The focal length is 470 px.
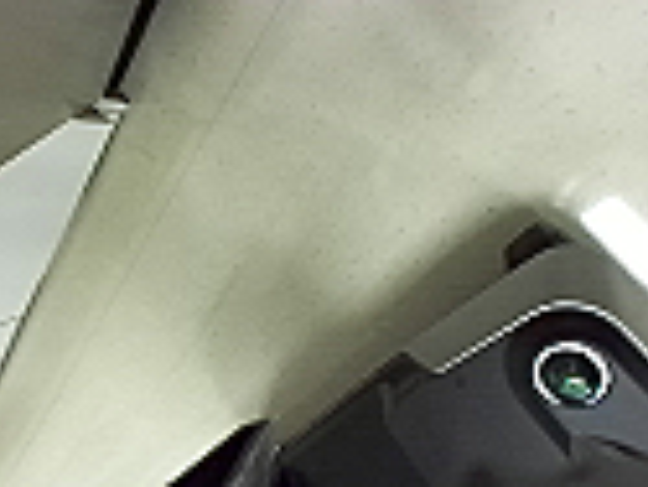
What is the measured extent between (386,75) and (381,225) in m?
0.217

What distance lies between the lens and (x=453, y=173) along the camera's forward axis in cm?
64.7

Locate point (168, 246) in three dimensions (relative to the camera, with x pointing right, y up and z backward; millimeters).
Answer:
(-286, -5, -886)

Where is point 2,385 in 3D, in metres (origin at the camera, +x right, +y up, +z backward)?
(-0.766, -0.342, -1.168)

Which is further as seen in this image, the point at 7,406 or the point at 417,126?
the point at 7,406

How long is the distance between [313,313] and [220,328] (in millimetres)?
201

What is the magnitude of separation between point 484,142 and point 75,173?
595mm

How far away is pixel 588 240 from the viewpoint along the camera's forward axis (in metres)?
0.583

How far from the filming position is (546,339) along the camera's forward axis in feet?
1.205

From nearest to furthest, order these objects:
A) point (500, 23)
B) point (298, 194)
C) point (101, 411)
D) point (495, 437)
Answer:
point (495, 437) < point (500, 23) < point (298, 194) < point (101, 411)

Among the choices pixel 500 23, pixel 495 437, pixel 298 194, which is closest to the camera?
pixel 495 437

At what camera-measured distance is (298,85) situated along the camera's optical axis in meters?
0.722

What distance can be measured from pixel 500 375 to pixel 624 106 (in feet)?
1.263

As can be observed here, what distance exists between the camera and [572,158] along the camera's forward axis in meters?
0.579

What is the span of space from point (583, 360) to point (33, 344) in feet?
3.770

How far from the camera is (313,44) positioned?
0.700 meters

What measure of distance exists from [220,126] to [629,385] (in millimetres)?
671

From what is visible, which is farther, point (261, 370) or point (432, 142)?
point (261, 370)

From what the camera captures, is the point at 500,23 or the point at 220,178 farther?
the point at 220,178

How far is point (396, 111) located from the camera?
2.187 feet

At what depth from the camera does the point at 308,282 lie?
77.7 cm

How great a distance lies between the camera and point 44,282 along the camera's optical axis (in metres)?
1.044

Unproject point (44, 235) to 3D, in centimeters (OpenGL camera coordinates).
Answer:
(-43.8, 1.2, -76.4)
